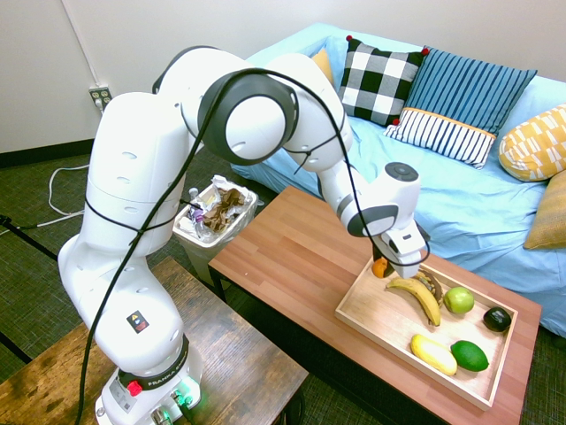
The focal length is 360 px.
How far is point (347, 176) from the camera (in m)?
0.774
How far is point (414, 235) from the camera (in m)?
0.796
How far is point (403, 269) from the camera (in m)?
0.825
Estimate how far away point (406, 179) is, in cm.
70.8
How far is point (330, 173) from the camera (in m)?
0.558
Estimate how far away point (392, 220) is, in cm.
73.1
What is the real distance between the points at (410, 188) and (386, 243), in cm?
19.6
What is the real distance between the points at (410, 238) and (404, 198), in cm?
11.2
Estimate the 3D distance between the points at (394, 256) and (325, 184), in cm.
25.4
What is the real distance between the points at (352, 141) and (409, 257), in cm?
38.0
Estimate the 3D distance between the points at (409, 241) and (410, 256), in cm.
3.8
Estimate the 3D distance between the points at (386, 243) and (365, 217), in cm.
20.0
